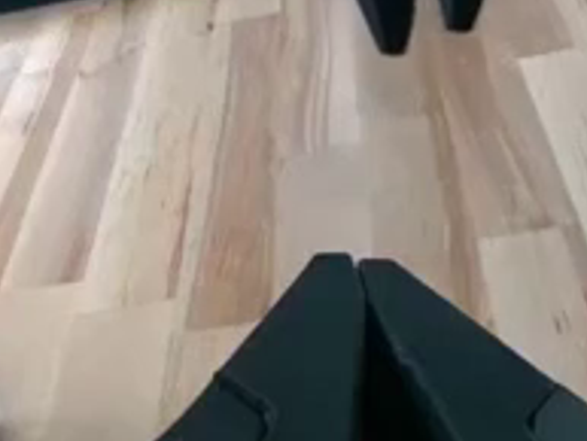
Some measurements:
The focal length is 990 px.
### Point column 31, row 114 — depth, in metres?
0.598 metres.

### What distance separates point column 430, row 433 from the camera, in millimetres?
75 millimetres.

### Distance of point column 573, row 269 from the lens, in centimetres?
40.1 centimetres.

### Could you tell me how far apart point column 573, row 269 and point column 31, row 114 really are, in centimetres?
34.7 centimetres.

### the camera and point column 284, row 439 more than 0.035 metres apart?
Yes.

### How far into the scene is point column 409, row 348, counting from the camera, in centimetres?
8.3 centimetres.

